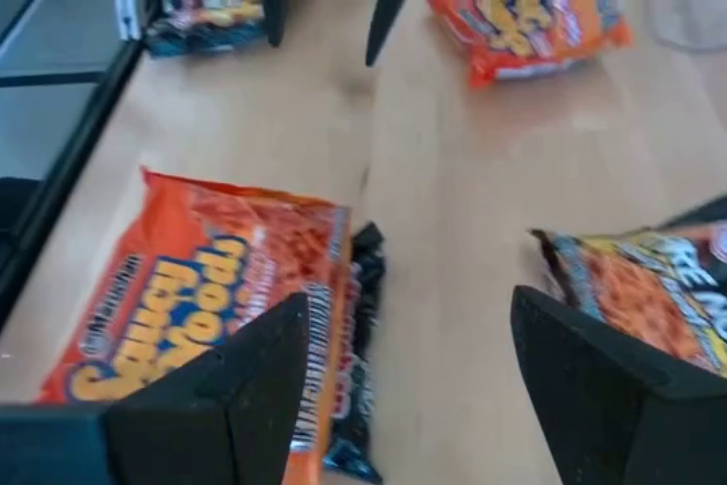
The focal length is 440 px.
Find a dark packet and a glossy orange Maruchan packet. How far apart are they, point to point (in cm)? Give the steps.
Dark packet: at (345, 460), depth ≈ 19.7 cm
Glossy orange Maruchan packet: at (528, 38), depth ≈ 30.4 cm
Gap across the image ≈ 27.1 cm
Depth gap = 30.4 - 19.7 = 10.7 cm
Distance = √(gap across the image² + depth gap²) = √(27.1² + 10.7²) = 29.1 cm
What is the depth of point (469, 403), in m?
0.22
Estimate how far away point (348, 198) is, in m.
0.30
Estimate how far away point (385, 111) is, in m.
0.34
